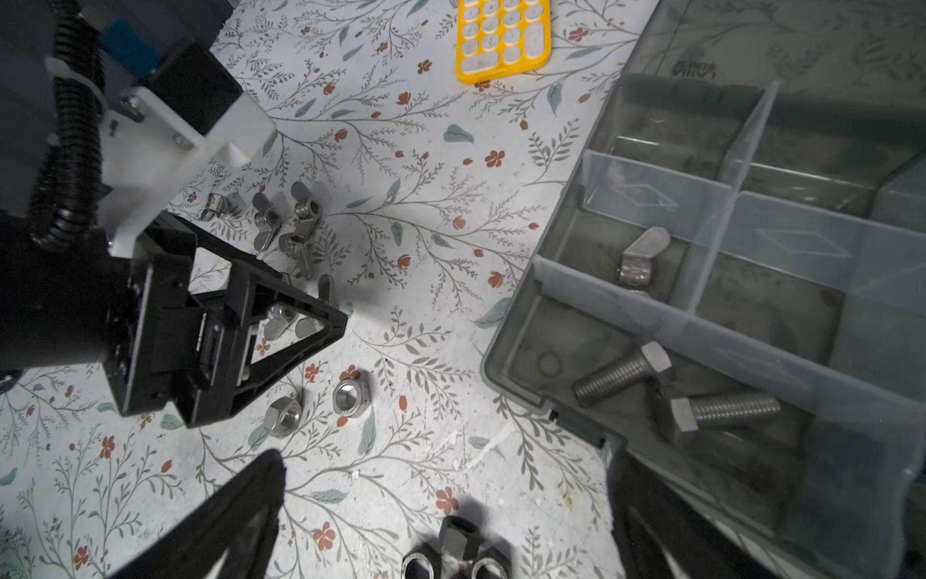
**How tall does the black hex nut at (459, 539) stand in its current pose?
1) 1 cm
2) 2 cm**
2

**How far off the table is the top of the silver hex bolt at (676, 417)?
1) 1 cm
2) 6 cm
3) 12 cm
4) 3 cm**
4

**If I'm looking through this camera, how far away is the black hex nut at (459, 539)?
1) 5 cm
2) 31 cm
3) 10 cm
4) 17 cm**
4

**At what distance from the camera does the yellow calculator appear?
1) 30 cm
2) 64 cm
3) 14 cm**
1

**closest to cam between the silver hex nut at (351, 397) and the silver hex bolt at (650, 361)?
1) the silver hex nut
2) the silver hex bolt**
2

